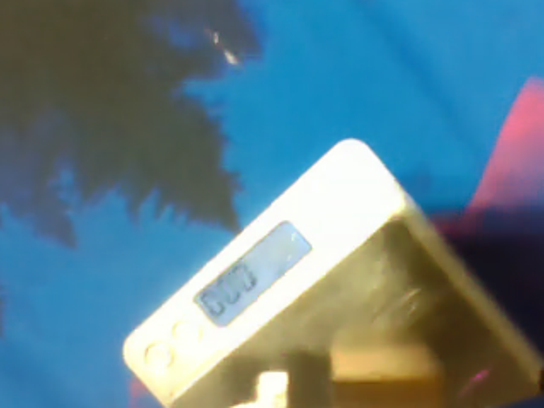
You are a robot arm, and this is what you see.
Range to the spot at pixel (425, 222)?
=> Around 25.8 centimeters
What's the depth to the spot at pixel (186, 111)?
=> Around 26.3 centimeters
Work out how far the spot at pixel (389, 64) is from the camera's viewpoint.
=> Around 25.7 centimeters
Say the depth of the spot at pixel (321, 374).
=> Around 26.2 centimeters
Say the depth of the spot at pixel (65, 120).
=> Around 26.5 centimeters
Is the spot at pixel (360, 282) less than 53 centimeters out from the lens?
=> Yes
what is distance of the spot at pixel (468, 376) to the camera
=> Around 26.0 centimeters
